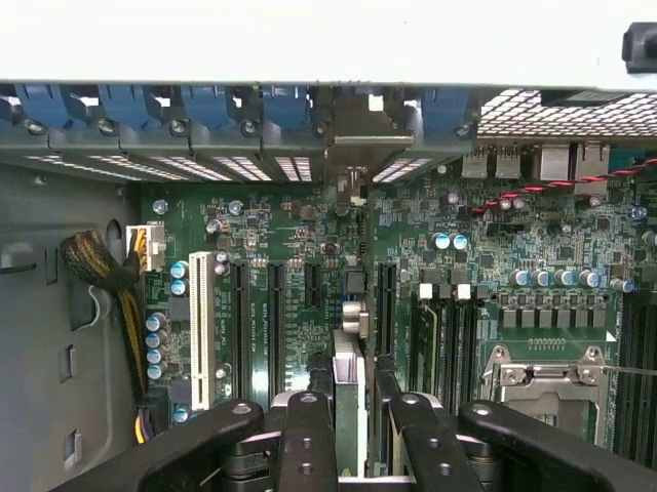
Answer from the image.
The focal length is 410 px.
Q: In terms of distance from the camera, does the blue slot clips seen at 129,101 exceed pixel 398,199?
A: nope
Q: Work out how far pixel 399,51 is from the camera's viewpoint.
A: 7.3 cm
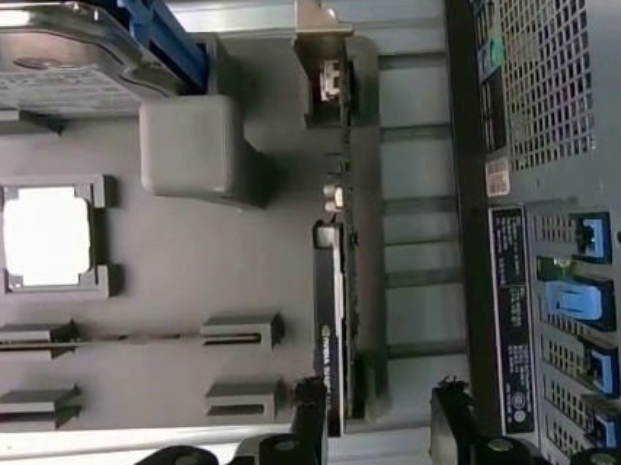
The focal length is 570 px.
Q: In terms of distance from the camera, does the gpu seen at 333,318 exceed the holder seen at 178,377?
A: nope
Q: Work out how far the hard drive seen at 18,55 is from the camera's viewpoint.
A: 19.4 cm
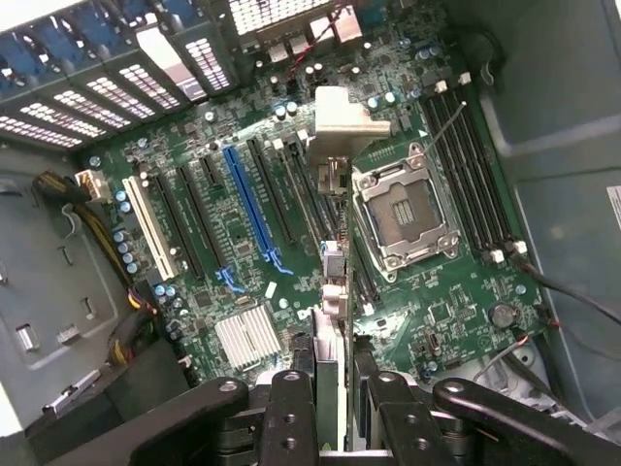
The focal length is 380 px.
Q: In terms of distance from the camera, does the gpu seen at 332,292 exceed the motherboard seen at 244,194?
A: nope
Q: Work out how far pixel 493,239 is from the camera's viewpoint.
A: 31.8 cm
